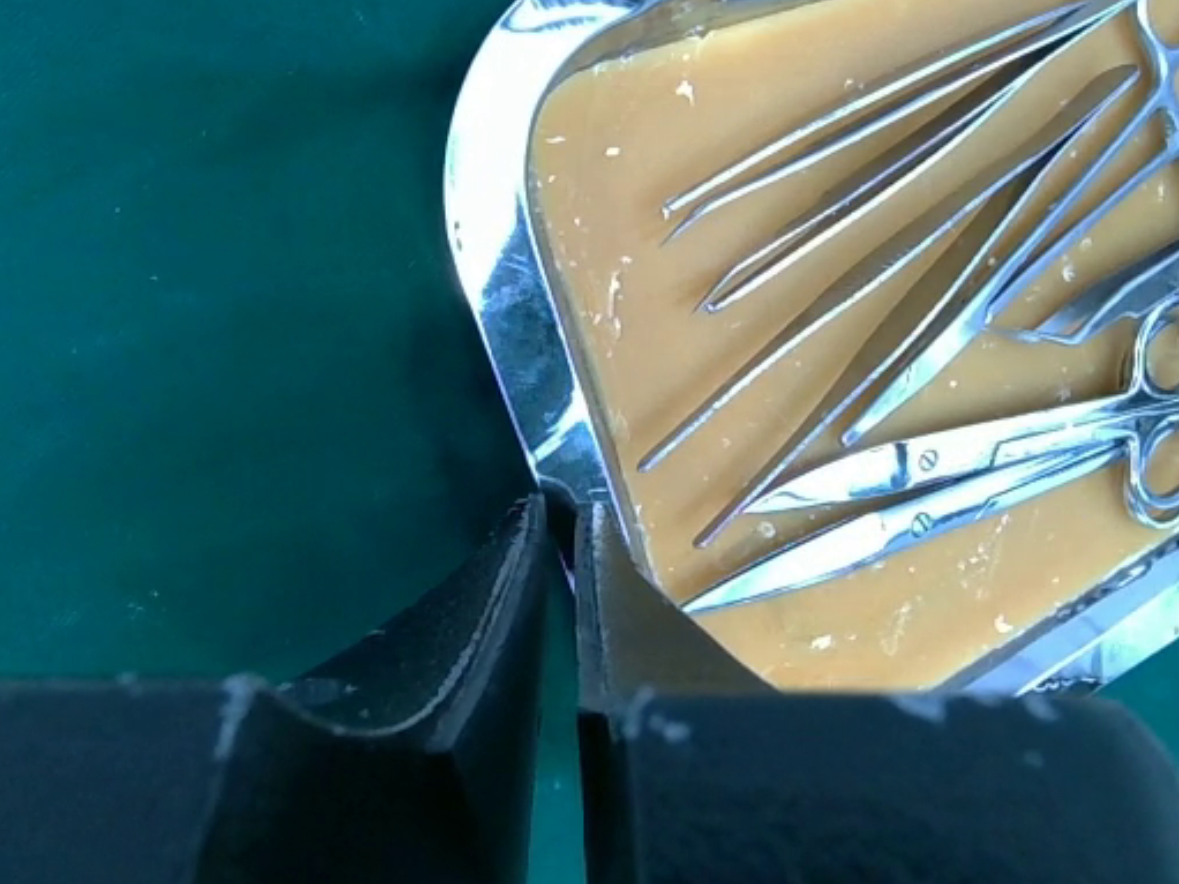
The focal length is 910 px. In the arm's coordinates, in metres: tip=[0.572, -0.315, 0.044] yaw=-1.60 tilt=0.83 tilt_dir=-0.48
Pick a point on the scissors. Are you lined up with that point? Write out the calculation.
Scissors: pixel (974, 472)
Going straight down, the gripper lands at: (536, 498)
Gap right in the image: about 0.103 m
Gap up in the image: about -0.004 m
Image right, in the arm's axes = (cos(yaw), sin(yaw)) = (cos(-1.60), sin(-1.60)) = (-0.029, -1.000)
Image up, in the arm's axes = (-sin(yaw), cos(yaw)) = (1.000, -0.029)
Move = gap right * image right + gap up * image up = 0.103 * (-0.029, -1.000) + (-0.004) * (1.000, -0.029) = (-0.007, -0.103) m
New position = tip + move = (0.572, -0.315) + (-0.007, -0.103) = (0.565, -0.418) m
Distance to move = sqrt((-0.007)^2 + (-0.103)^2) = 0.103 m
Lined up (within 0.02 m)? 0.103 >= 0.02, so no
